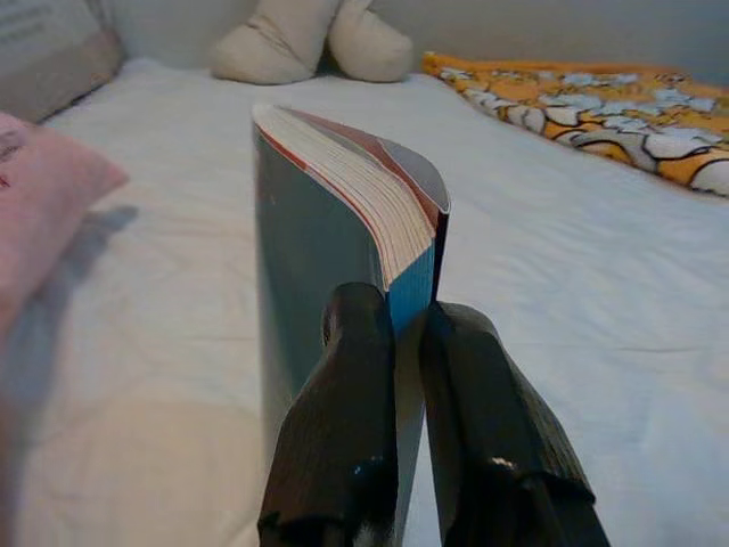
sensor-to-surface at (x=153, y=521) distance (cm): 22.4
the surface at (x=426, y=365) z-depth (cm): 8.4
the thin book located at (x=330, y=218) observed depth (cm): 12.8
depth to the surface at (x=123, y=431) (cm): 26.0
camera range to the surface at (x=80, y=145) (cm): 39.1
